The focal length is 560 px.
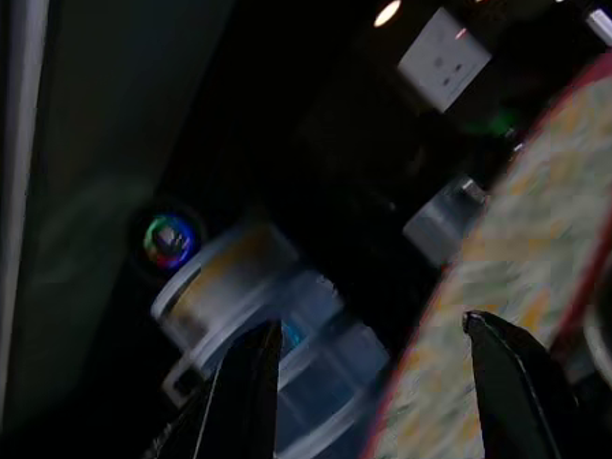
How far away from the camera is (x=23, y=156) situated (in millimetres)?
612

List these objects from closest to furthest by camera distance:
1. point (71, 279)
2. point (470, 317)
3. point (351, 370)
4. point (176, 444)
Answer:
point (176, 444), point (470, 317), point (351, 370), point (71, 279)

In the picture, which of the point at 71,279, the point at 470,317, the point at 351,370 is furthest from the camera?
the point at 71,279

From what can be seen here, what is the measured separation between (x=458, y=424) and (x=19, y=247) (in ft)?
2.303

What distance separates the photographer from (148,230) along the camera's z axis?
0.805 meters

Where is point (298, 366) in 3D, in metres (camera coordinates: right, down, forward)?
(-0.010, 0.184, 0.741)

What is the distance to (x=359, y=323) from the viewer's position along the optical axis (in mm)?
811

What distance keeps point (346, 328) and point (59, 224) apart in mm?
438

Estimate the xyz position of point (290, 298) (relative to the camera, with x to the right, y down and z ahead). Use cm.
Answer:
(-2.2, 9.9, 80.0)

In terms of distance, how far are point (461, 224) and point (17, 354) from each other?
0.904 meters

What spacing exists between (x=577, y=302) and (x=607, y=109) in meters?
0.093

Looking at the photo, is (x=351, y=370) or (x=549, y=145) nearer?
(x=549, y=145)

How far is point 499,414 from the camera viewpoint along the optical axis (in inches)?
3.46

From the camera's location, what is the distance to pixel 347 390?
74.6 cm

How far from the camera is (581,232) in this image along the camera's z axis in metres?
0.181

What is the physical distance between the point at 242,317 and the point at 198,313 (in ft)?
0.202

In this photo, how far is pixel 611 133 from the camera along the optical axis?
19.6 cm

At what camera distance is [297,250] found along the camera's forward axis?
858 mm

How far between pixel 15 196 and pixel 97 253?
1.072ft

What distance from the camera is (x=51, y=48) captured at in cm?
50.6

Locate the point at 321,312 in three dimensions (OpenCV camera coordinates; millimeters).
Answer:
(23, 118, 795)

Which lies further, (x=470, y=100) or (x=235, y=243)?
(x=235, y=243)

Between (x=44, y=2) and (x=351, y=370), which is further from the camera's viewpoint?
(x=351, y=370)
